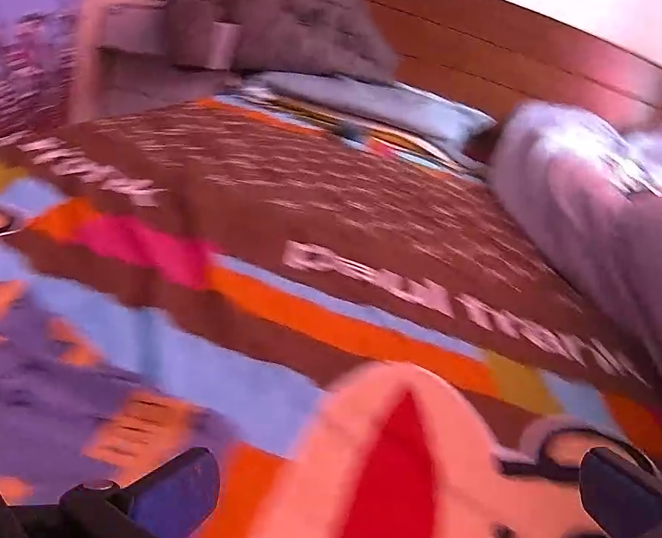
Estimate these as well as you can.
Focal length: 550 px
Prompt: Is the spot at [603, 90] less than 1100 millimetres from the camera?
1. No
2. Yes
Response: 1

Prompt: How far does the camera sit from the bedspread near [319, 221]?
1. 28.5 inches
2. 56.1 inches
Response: 1

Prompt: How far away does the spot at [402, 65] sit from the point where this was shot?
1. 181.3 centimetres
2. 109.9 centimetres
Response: 1

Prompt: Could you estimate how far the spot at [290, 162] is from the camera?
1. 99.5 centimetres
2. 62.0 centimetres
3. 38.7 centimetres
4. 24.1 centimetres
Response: 1

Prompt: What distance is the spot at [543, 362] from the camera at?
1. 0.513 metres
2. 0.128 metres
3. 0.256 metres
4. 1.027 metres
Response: 1

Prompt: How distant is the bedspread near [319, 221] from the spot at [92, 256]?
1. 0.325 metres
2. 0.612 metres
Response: 1

